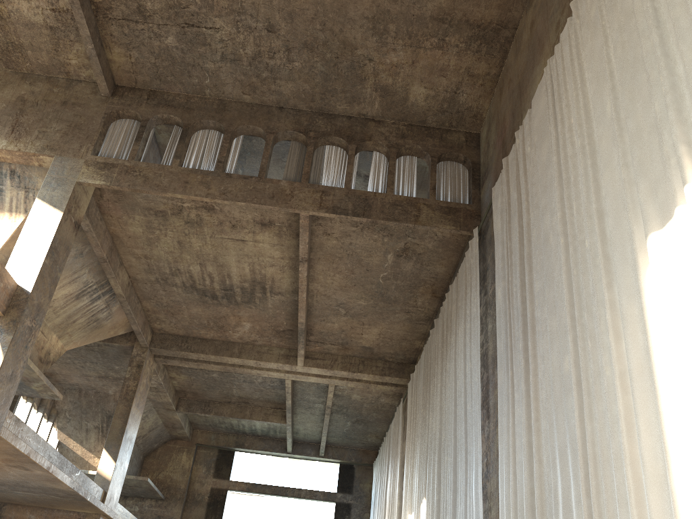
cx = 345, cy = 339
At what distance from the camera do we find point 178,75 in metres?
12.5

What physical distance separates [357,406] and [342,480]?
5.57m

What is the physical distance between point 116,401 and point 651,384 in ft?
66.9

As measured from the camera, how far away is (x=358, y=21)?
11034 millimetres

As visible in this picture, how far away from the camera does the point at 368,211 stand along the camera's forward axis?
11.8 meters

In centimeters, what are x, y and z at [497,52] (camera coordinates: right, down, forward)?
(289, -548, 1131)

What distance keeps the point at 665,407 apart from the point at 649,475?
53 cm

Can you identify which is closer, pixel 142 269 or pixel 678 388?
pixel 678 388

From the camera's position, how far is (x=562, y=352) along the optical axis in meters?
6.47

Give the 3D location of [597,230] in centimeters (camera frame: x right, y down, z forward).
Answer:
(249, -108, 588)

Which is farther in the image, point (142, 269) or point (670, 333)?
point (142, 269)

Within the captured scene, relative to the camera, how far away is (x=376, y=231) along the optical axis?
12918mm

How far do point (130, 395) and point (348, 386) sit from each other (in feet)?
21.6

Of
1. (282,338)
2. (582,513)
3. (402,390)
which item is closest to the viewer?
(582,513)

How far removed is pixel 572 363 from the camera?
19.9ft

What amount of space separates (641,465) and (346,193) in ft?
28.4

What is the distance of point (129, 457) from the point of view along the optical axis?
17435 mm

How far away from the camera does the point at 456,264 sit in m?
13.7

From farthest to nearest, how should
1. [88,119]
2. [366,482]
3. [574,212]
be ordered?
[366,482], [88,119], [574,212]

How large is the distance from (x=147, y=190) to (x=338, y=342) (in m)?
7.73

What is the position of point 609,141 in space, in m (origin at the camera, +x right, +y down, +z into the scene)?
(2.65, -1.99, 5.97)

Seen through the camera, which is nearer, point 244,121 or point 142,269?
point 244,121

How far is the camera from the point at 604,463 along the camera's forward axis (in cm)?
522
